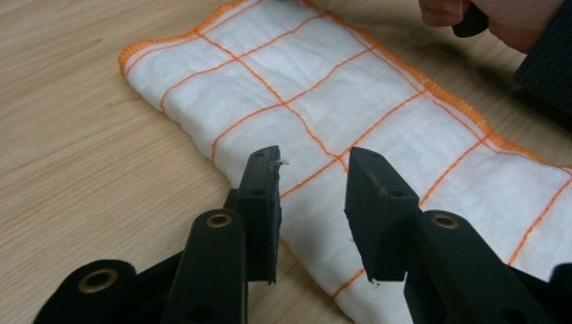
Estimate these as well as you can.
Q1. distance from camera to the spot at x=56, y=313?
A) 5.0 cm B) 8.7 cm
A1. A) 5.0 cm

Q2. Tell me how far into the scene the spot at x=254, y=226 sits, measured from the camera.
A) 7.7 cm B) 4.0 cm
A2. A) 7.7 cm

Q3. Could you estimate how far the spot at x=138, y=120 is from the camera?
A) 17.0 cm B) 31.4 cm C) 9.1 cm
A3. A) 17.0 cm

